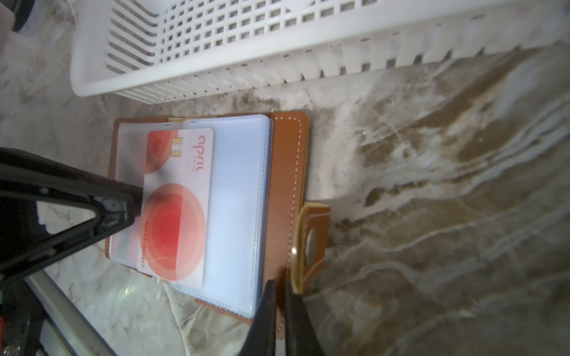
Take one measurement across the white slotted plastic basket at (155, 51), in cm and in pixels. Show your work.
Actual span: about 22.2 cm
Opposite edges: (71, 51), (500, 51)
Apparent span = 500 - 71 = 429 px
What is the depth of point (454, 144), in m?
0.08
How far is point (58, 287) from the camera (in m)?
0.20
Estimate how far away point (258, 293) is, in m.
0.10
